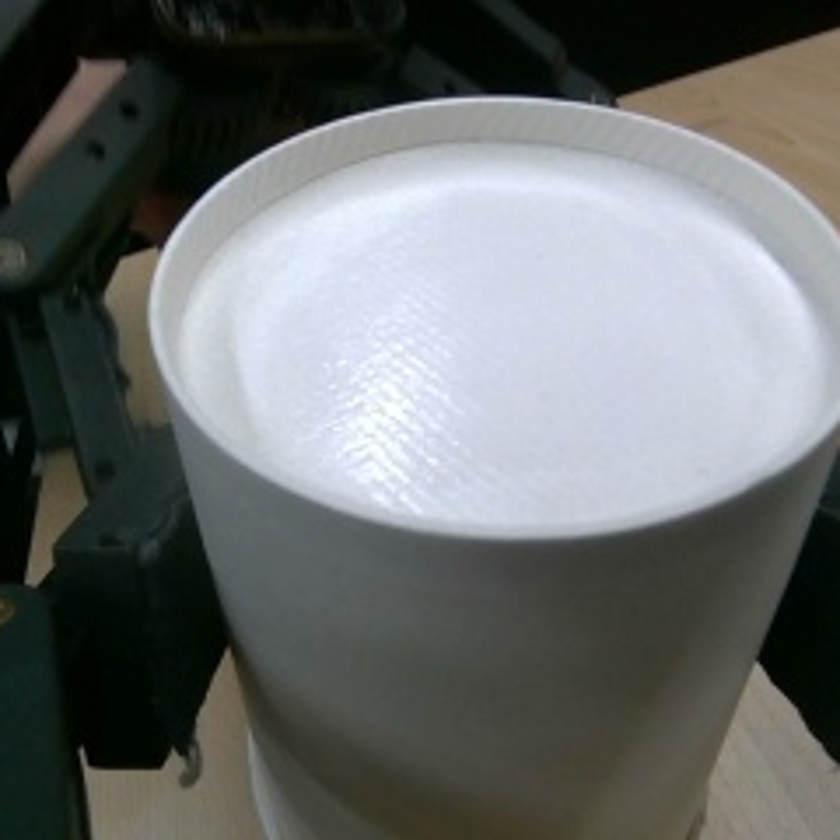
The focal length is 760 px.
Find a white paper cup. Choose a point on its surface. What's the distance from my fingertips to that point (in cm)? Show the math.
Where the fingertips would meet: at (474, 478), depth: about 11.2 cm
White paper cup: at (516, 327), depth: about 6.5 cm
Forward = object depth - fingertip depth = 6.5 - 11.2 = -4.7 cm
Right of the fingertips: about 0.0 cm
Down from the fingertips: about -1.6 cm
Total distance = sqrt(forward^2 + right^2 + down^2) = sqrt((-4.7)^2 + 0.0^2 + (-1.6)^2) = 5.0 cm
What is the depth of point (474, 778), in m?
0.066
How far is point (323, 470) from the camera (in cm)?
5.7
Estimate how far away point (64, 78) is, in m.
0.151
